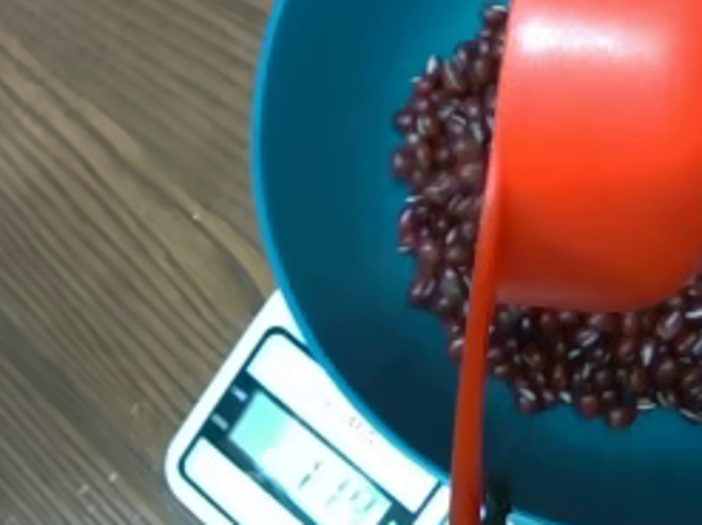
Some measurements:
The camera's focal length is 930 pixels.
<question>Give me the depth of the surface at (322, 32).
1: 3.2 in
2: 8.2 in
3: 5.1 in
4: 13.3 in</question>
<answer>2: 8.2 in</answer>
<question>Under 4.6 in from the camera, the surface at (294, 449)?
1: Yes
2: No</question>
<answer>2: No</answer>
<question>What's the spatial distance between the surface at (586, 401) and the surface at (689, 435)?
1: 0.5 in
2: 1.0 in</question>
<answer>2: 1.0 in</answer>
